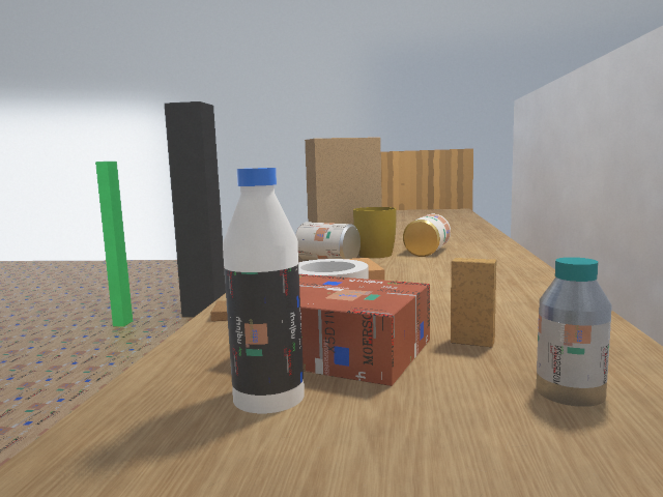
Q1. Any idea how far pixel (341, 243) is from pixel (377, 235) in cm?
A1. 9.6 centimeters

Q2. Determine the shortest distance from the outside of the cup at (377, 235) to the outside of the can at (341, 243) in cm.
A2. 1.5 centimeters

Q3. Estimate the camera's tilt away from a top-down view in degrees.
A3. 80 degrees

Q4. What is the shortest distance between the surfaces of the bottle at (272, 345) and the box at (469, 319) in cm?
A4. 17.9 centimeters

